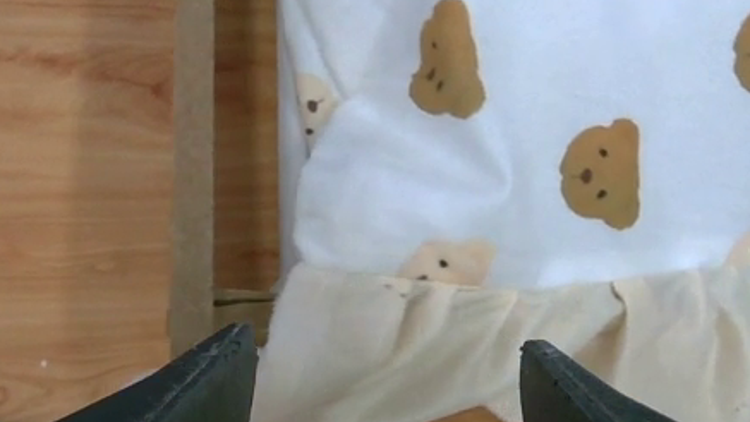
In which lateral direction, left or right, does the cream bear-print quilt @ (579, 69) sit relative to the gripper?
Confirmed: right.
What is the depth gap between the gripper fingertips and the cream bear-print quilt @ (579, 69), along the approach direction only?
Looks like 12.1 centimetres.
